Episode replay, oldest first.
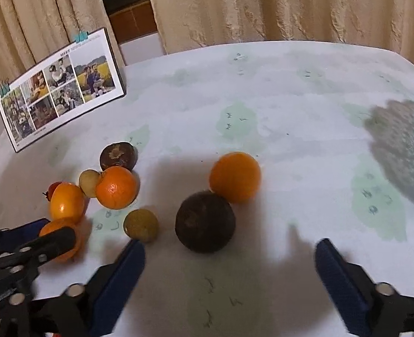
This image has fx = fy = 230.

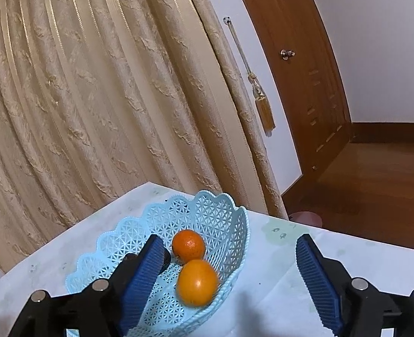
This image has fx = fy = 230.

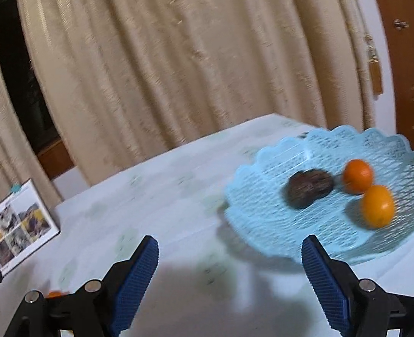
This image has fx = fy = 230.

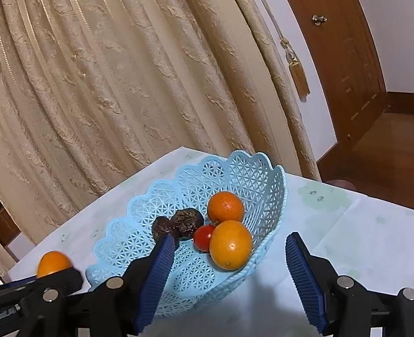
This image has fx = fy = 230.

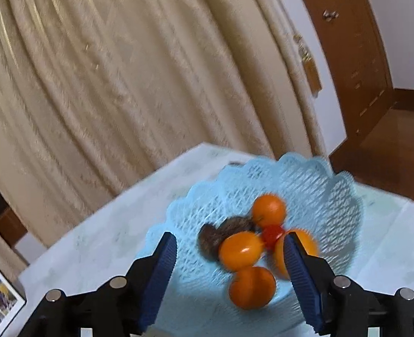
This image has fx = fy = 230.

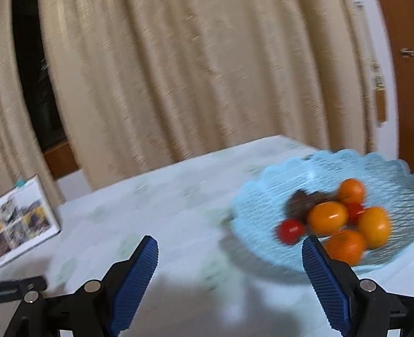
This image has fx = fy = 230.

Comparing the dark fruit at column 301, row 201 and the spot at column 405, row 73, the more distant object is the spot at column 405, row 73.
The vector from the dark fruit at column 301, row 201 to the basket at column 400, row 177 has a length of 13.0 centimeters.
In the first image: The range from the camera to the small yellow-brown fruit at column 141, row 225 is 15.6 centimeters.
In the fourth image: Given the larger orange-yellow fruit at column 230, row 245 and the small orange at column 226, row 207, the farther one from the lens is the small orange.
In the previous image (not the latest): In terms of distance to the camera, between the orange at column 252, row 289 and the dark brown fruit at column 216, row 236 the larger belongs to the dark brown fruit.
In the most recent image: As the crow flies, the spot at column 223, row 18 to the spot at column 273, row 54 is 22.9 centimeters.
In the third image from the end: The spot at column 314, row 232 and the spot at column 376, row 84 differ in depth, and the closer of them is the spot at column 314, row 232.
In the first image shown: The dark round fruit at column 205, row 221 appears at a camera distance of 14.0 centimeters.
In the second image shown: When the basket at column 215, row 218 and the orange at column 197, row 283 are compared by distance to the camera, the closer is the orange.
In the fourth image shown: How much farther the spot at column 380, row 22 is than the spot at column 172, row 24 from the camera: 56.5 centimeters.
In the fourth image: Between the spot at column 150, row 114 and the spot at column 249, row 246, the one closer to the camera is the spot at column 249, row 246.
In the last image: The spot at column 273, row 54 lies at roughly 70.9 centimeters from the camera.
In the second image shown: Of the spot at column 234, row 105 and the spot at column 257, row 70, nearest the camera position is the spot at column 234, row 105.
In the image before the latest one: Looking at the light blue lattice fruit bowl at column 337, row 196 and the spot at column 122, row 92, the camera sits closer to the light blue lattice fruit bowl at column 337, row 196.
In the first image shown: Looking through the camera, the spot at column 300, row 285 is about 11.9 centimeters away.
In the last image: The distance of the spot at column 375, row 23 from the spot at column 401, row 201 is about 127.3 centimeters.
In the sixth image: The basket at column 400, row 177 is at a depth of 20.1 centimeters.
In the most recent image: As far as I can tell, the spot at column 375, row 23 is 83.7 centimeters from the camera.
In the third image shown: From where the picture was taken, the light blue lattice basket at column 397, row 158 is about 19.7 centimeters away.
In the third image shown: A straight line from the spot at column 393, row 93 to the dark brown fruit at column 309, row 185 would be 134.3 centimeters long.
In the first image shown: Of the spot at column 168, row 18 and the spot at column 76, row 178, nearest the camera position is the spot at column 76, row 178.
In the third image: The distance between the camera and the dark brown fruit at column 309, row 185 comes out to 23.1 centimeters.
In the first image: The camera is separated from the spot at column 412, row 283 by 9.1 centimeters.
